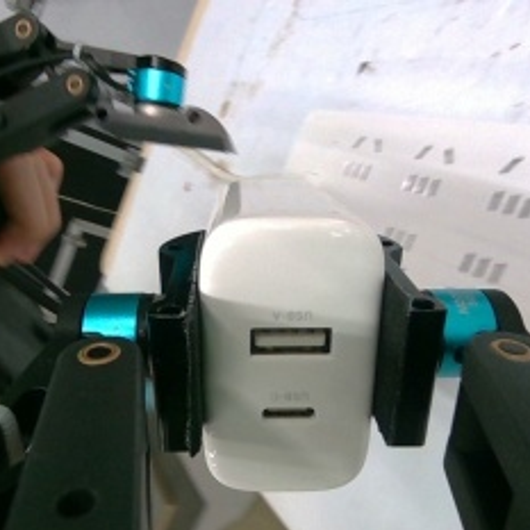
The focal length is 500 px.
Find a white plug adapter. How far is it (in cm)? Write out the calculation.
Position in the image: (292, 258)
Edges: (203, 335), (376, 335)
Span in the image = 376 - 203 = 173 px
Physical span: about 3.1 cm
Depth = focal length * physical span / span in the image = 500 * 3.1 / 173 = 9.0 cm
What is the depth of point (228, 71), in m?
0.458
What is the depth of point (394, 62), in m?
0.287
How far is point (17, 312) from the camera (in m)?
0.157
